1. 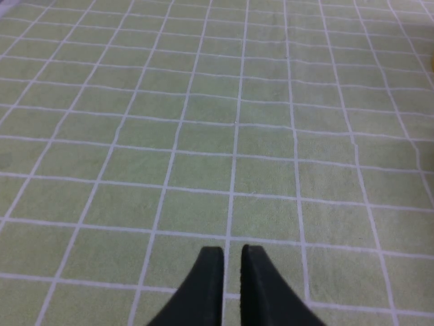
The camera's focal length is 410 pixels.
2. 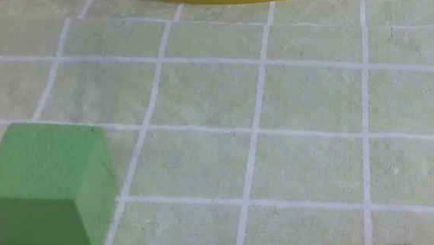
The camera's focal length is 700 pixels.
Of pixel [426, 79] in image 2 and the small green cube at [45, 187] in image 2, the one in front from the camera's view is the small green cube at [45, 187] in image 2.
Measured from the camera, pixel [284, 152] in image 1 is 13.1 inches away.
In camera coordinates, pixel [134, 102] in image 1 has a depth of 14.8 inches.
